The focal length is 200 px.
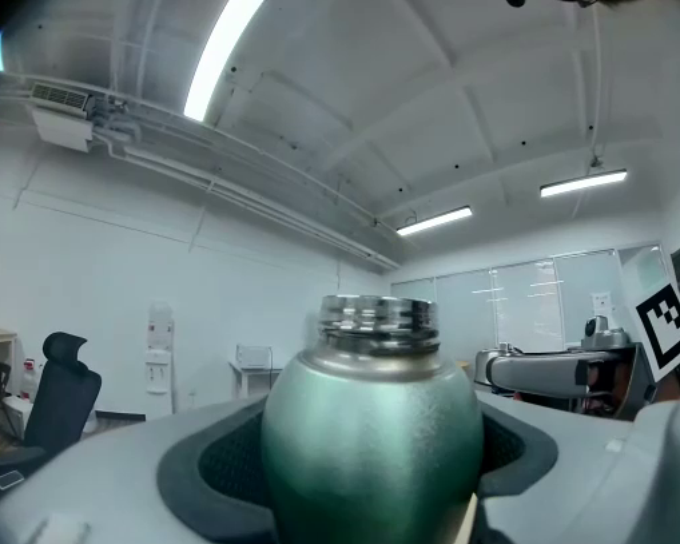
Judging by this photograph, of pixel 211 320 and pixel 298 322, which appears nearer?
pixel 211 320

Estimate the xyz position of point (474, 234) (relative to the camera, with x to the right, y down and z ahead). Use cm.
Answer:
(247.9, -76.1, 326.0)

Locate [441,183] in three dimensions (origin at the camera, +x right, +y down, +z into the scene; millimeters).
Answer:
(1555, -1439, 2850)

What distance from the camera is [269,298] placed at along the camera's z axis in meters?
2.791

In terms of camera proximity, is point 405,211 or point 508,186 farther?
point 405,211

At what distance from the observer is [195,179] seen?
1.991m

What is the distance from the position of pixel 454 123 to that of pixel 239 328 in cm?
374.0

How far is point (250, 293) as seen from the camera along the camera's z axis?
263.0 cm

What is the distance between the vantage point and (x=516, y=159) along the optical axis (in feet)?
6.563

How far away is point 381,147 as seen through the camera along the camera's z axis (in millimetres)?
2627

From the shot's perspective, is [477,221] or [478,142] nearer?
[478,142]

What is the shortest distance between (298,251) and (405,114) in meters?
2.415

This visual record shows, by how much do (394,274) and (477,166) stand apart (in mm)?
2717

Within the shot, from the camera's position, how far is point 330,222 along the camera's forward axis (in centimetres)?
365.8

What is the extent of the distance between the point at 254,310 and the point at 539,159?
14.272 feet

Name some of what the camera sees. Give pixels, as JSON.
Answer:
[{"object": "green bottle", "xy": [370, 476]}]

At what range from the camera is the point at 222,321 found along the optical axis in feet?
7.562

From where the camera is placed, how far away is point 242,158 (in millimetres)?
2562
